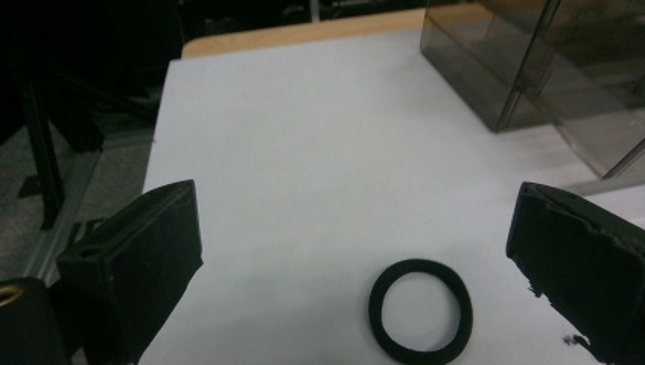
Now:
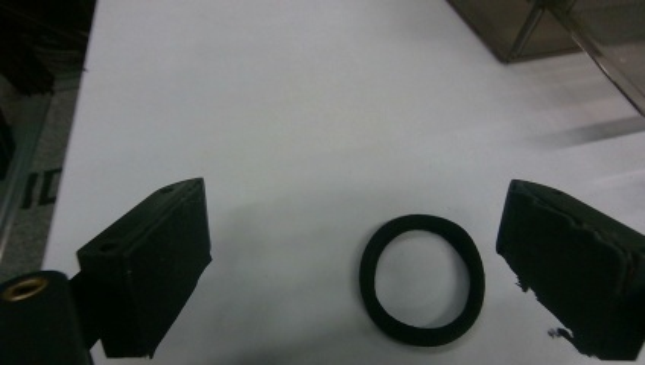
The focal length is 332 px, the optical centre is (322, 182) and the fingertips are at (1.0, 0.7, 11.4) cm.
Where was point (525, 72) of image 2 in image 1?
[512, 140]
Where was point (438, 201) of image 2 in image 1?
[436, 249]
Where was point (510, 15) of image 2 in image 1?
[496, 93]
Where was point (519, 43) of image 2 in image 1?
[505, 116]
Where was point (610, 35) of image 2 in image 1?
[569, 111]
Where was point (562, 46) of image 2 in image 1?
[540, 118]
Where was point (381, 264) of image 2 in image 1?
[386, 300]
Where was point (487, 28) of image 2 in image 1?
[479, 102]
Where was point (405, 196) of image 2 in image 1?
[407, 244]
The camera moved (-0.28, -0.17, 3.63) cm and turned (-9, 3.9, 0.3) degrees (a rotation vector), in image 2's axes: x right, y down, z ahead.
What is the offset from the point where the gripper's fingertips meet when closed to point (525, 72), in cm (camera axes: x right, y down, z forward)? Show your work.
Same point in image 1: (512, 140)
Lens distortion: small
Without the rotation = (512, 140) rotated by (9, -3.9, -0.3) degrees = (488, 87)
Disparity in x = 488 - 525 = -37 px
Pixels from centre = 488 - 322 = 166 px
Depth = (focal length * move right - pixels from centre * move ahead) / disparity = (332 * (-0.28) - 166 * 3.63) / (-37) = (-92.96 - 602.58) / (-37) = -695.54 / (-37) = 18.8 cm
Right of the camera ≈ 11.6 cm
Down from the camera ≈ -6.4 cm
From the fingertips = (right, down, depth) - fingertips = (11.6, -6.4, 18.8) - (1.0, 0.7, 11.4) = (10.6, -7.1, 7.4) cm
Would the fingertips close on that exact spot? no
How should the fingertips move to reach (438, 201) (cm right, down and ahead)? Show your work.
Same point in image 1: (436, 249)
Lens distortion: small
Without the rotation = (436, 249) rotated by (9, -3.9, -0.3) degrees = (410, 195)
Disparity in x = 410 - 438 = -28 px
Pixels from centre = 410 - 322 = 88 px
Depth = (focal length * move right - pixels from centre * move ahead) / disparity = (332 * (-0.28) - 88 * 3.63) / (-28) = (-92.96 - 319.44) / (-28) = -412.4 / (-28) = 14.7 cm
Right of the camera = (x - centre x) * depth / focal length = (438 - 322) * 14.7 / 332 = 5.1 cm
Down from the camera = (y - centre y) * depth / focal length = (201 - 182) * 14.7 / 332 = 0.8 cm
From the fingertips = (right, down, depth) - fingertips = (5.1, 0.8, 14.7) - (1.0, 0.7, 11.4) = (4.1, 0.1, 3.3) cm
Would the fingertips close on that exact spot? no
